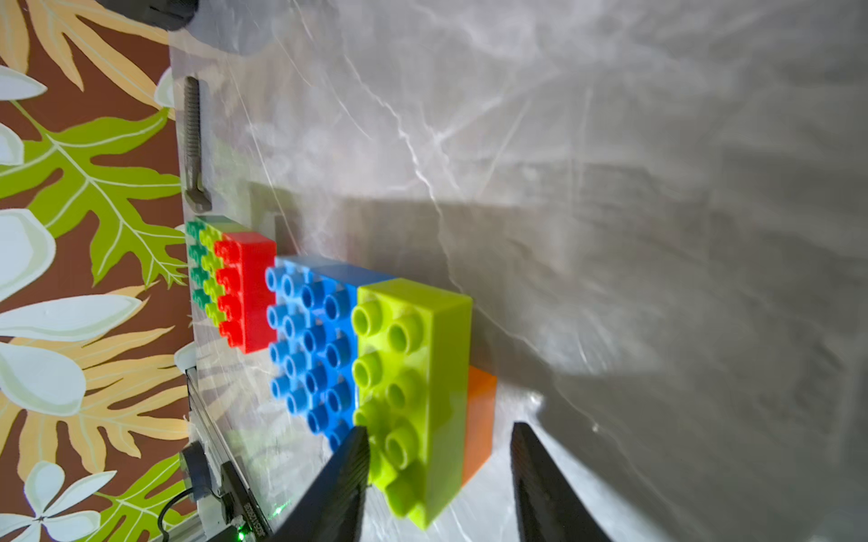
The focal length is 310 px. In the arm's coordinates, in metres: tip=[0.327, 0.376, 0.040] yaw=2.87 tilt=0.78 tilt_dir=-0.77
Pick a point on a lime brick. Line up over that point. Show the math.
Lime brick: pixel (413, 376)
Where the gripper would land: (433, 443)
Gap right in the image ≈ 0.001 m
Gap up in the image ≈ 0.025 m
Image right, in the arm's axes = (cos(yaw), sin(yaw)) = (cos(2.87), sin(2.87)) = (-0.963, 0.268)
Image up, in the arm's axes = (-sin(yaw), cos(yaw)) = (-0.268, -0.963)
Move = gap right × image right + gap up × image up = 0.001 × (-0.963, 0.268) + 0.025 × (-0.268, -0.963) = (-0.008, -0.024) m
New position = tip + move = (0.327, 0.376) + (-0.008, -0.024) = (0.319, 0.352) m
Distance to move = √((-0.008)² + (-0.024)²) = 0.025 m
Lined up before moving (within 0.02 m)? 0.025 ≥ 0.02, so no
